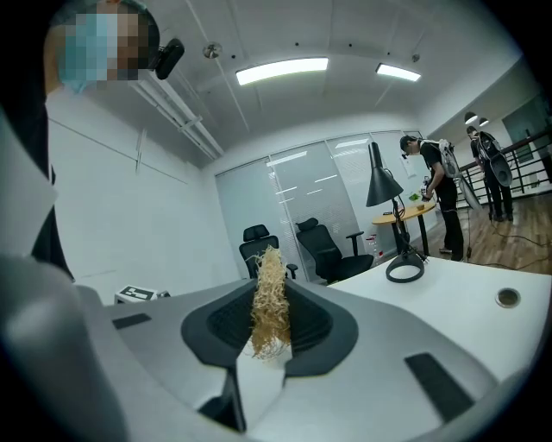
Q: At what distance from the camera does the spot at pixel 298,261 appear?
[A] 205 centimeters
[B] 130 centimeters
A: A
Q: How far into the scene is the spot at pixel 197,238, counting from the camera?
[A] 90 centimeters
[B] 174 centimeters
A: B
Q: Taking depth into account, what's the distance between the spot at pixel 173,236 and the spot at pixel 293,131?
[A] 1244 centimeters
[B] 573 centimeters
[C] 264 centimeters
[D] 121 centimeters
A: C
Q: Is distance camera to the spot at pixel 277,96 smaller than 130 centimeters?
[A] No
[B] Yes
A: A
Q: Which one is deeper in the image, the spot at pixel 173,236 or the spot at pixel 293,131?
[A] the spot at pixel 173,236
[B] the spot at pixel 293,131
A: B
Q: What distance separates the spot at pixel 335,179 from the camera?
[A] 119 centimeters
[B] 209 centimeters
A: B
